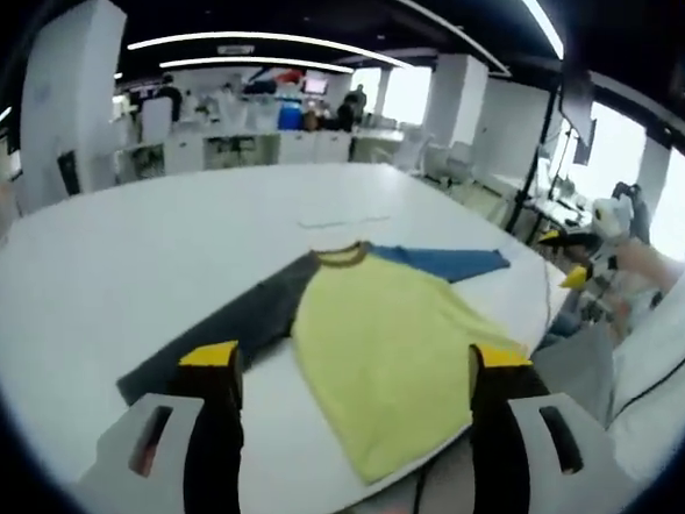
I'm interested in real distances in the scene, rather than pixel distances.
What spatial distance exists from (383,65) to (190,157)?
6015 mm

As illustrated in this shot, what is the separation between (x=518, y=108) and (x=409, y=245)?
16.846 ft

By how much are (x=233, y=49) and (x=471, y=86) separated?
18.080ft

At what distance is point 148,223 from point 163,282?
29.5 cm

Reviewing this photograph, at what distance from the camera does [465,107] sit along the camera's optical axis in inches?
136.08

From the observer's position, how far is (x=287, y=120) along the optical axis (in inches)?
88.72

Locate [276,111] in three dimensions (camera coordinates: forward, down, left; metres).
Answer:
(2.141, -1.474, 0.697)

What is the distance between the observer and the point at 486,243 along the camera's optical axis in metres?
0.712

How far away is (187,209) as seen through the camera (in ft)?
2.116

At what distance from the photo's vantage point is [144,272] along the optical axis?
40.2 cm

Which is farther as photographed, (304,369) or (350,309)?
(350,309)

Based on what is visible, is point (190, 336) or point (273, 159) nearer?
point (190, 336)

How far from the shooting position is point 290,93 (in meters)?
5.109

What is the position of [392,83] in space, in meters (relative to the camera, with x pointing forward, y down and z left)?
(5.329, -4.646, -1.300)

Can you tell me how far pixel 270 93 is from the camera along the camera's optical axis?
194.50 inches

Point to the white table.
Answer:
(112, 249)

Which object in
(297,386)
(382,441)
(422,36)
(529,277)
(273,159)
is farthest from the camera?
(422,36)

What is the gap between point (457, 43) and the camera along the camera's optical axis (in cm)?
275.5
